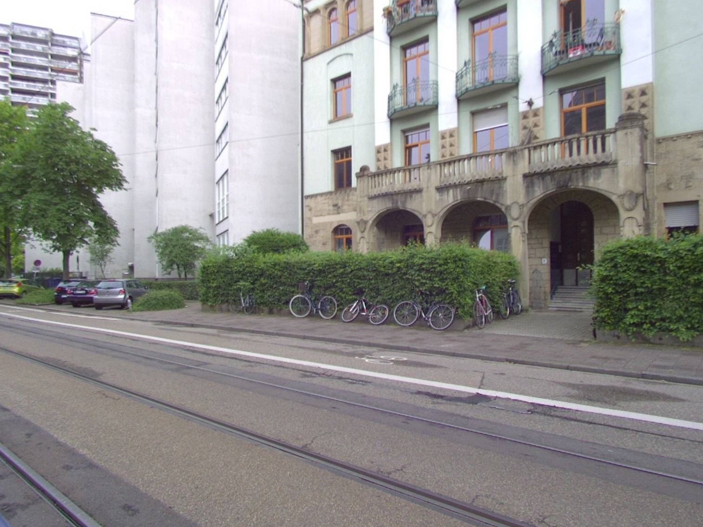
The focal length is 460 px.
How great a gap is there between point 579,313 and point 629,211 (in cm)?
330

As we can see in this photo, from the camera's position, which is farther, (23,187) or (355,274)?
(23,187)

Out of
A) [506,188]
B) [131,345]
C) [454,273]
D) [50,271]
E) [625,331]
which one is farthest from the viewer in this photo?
[50,271]

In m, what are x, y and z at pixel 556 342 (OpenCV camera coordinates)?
(4.20, 1.57, 9.62)

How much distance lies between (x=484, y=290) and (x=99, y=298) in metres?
17.8

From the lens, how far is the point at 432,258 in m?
12.1

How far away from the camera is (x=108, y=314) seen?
64.9 ft

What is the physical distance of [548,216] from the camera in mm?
15634

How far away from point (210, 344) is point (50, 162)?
991 inches

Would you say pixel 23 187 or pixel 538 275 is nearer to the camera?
pixel 538 275

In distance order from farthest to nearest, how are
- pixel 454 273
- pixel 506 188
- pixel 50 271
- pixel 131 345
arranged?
pixel 50 271
pixel 506 188
pixel 454 273
pixel 131 345

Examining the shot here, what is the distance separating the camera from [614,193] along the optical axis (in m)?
13.1

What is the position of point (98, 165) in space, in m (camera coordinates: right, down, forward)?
(-17.56, -6.63, 31.44)

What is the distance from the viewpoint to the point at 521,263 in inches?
571

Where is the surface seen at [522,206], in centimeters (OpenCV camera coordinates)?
(533, -174, 1461)

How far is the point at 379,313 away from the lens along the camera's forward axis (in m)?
12.9

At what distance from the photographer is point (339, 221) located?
22073 mm

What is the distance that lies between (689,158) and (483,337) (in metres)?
8.72

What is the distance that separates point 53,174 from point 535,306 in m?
26.9

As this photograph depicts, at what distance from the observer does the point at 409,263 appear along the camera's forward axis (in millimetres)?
12507

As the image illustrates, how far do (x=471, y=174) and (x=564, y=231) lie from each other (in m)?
4.23

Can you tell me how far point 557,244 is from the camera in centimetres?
1695

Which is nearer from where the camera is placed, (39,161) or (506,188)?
(506,188)
